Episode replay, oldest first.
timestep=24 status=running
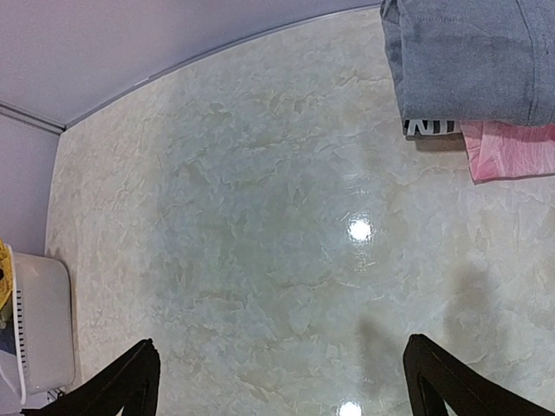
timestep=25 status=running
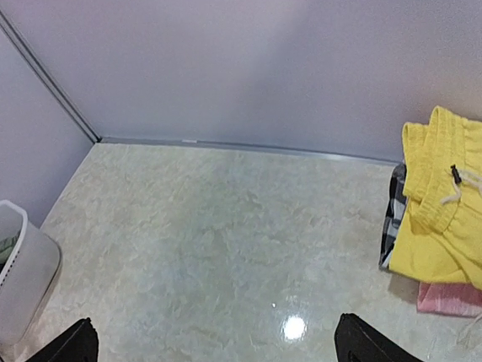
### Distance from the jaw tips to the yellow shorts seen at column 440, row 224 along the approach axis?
0.162 metres

